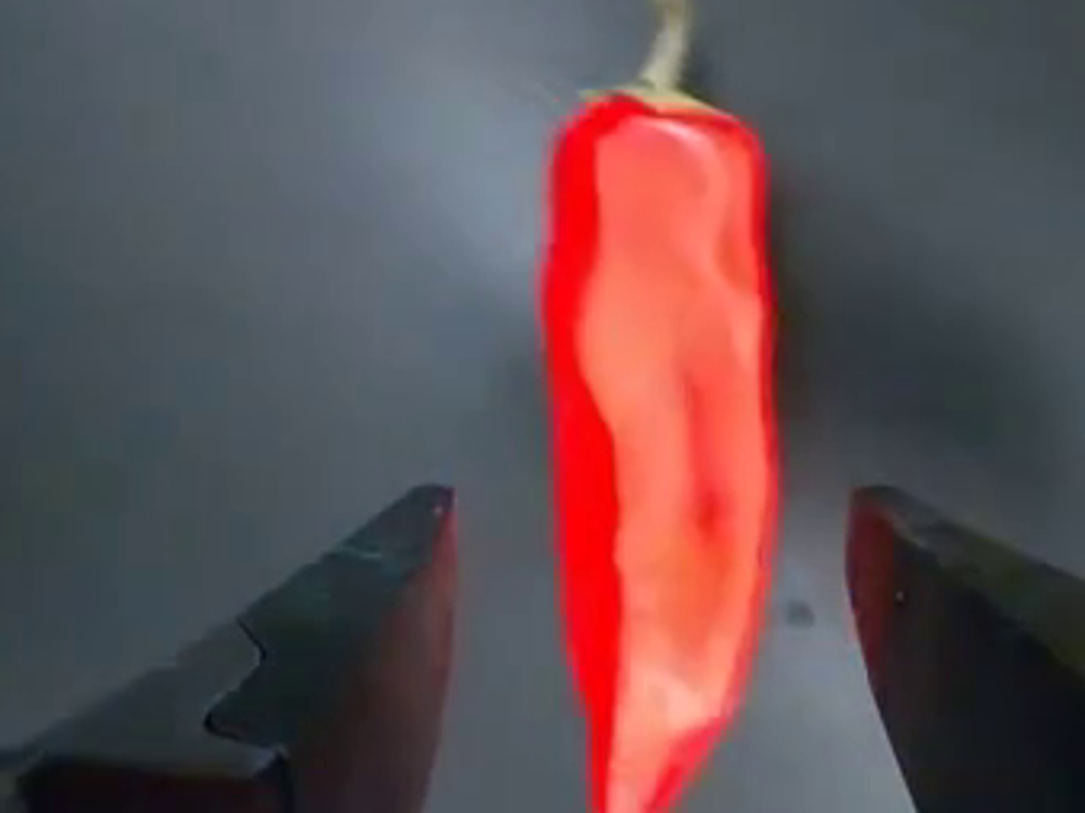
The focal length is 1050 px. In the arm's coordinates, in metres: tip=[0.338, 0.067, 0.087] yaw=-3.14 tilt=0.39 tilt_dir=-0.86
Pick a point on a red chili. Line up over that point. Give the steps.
Red chili: pixel (660, 436)
Spot straight below the gripper: (748, 455)
Error right in the image ≈ -0.013 m
Error up in the image ≈ 0.003 m
Image right, in the arm's axes = (cos(yaw), sin(yaw)) = (cos(-3.14), sin(-3.14)) = (-1.000, -0.002)
Image up, in the arm's axes = (-sin(yaw), cos(yaw)) = (0.002, -1.000)
Move = error right * image right + error up * image up = -0.013 * (-1.000, -0.002) + 0.003 * (0.002, -1.000) = (0.013, -0.003) m
New position = tip + move = (0.338, 0.067) + (0.013, -0.003) = (0.351, 0.064) m
Length of the move = sqrt(0.013^2 + (-0.003)^2) = 0.013 m
Lined up before moving (within 0.02 m)? 0.013 < 0.02, so yes
